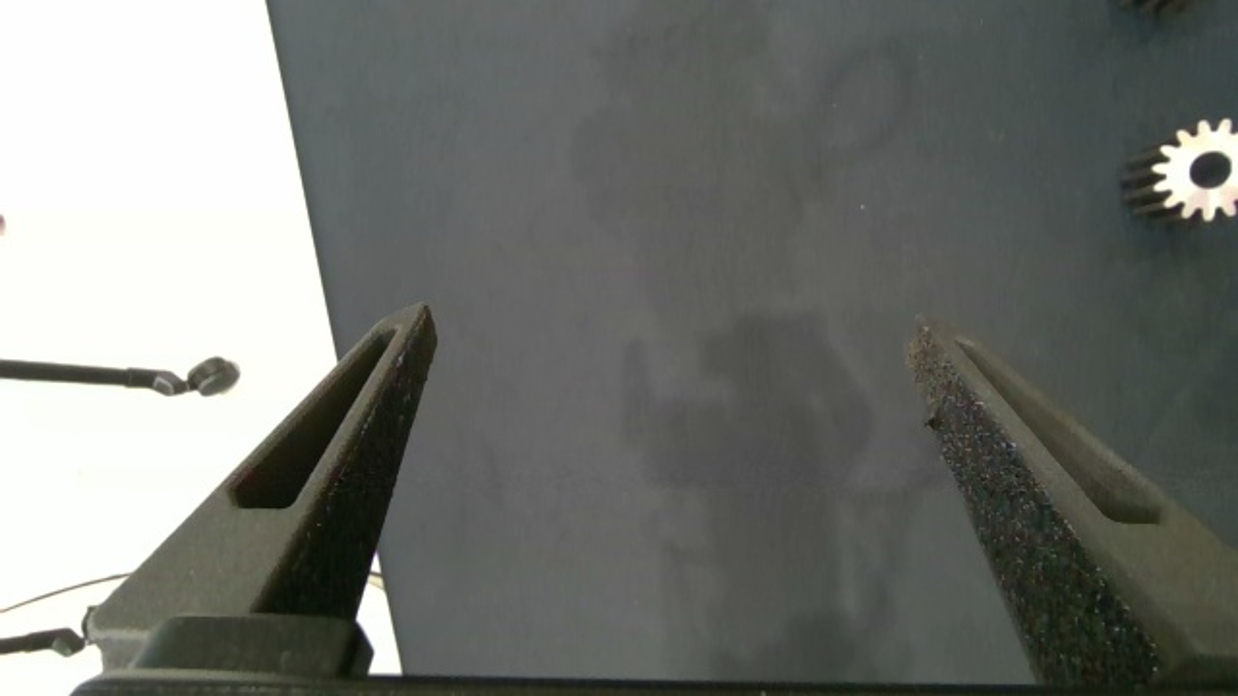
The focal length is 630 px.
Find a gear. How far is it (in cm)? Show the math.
Location: (1180, 182)
Opposite edges: (1180, 130), (1180, 219)
Apparent size = 219 − 130 = 89 px
Actual size ≈ 3.7 cm
Distance from the camera = focal length × actual size ÷ apparent size = 630 × 3.7 ÷ 89 = 26.2 cm
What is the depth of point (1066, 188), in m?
0.294
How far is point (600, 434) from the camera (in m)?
0.359
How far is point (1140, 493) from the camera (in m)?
0.083
